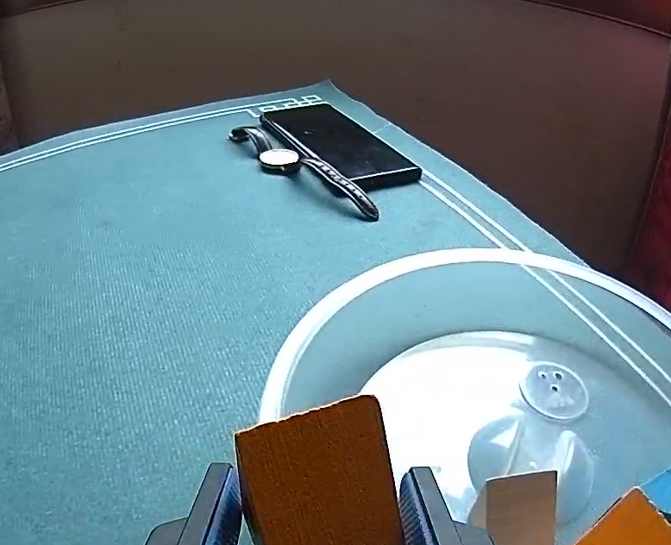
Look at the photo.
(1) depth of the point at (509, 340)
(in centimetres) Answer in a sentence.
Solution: The point at (509, 340) appears at a camera distance of 26.8 cm.
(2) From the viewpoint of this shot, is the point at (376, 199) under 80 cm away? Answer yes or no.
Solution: yes
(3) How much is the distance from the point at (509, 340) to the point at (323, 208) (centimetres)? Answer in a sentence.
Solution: The vector from the point at (509, 340) to the point at (323, 208) has a length of 16.1 cm.
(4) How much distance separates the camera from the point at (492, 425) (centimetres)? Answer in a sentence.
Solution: The distance between the lens and the point at (492, 425) is 22.3 cm.
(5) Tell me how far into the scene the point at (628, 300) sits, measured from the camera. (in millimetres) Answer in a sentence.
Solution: In this image, the depth of the point at (628, 300) is roughly 252 mm.
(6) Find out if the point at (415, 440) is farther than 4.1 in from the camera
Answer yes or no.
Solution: yes
